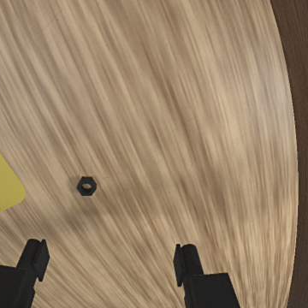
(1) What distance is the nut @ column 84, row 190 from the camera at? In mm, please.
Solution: Depth: 180 mm.
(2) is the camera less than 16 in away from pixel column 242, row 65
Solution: yes
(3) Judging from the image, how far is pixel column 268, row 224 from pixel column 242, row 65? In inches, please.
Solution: 6.3 in
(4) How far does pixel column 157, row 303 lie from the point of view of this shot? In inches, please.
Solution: Close to 10.3 in.
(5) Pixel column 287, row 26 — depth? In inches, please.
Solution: Its depth is about 37.0 in.
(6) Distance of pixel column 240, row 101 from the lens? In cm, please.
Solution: About 17.3 cm from the camera.
